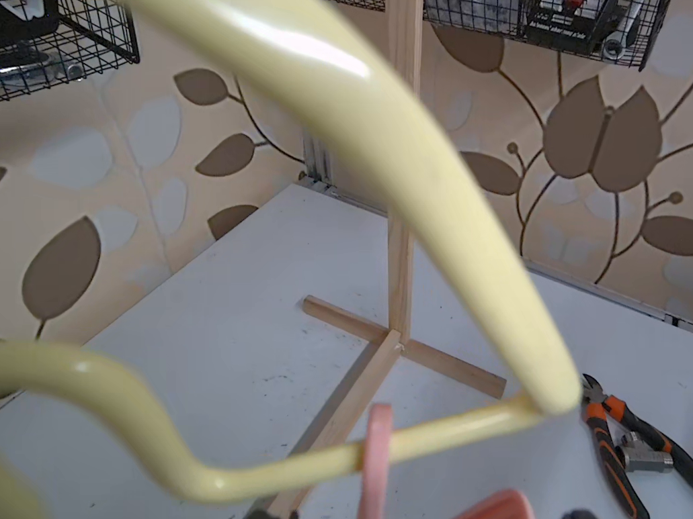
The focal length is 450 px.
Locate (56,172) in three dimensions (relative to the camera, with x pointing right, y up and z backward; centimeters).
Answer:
(-29.5, 8.4, -53.6)

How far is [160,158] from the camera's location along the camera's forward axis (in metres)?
0.63

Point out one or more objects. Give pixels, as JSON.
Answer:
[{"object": "hanger", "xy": [338, 78]}]

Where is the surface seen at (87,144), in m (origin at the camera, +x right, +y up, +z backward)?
(-0.273, 0.116, -0.552)

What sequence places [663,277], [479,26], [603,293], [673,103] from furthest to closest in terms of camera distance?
[603,293]
[663,277]
[673,103]
[479,26]

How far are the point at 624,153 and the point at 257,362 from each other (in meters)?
0.53

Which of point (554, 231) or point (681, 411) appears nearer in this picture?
point (681, 411)

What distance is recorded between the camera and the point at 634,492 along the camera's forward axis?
0.38 meters

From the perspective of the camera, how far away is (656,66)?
0.48 meters

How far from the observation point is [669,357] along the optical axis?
0.51m

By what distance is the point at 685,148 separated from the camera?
504 millimetres

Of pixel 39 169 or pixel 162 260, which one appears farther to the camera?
pixel 162 260

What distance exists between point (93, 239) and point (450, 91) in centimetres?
50.0

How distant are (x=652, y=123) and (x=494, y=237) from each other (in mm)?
596

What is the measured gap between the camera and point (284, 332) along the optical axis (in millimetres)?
585

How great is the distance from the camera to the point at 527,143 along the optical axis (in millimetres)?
628

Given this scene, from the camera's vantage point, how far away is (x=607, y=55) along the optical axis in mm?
381

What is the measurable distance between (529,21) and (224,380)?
0.48 meters
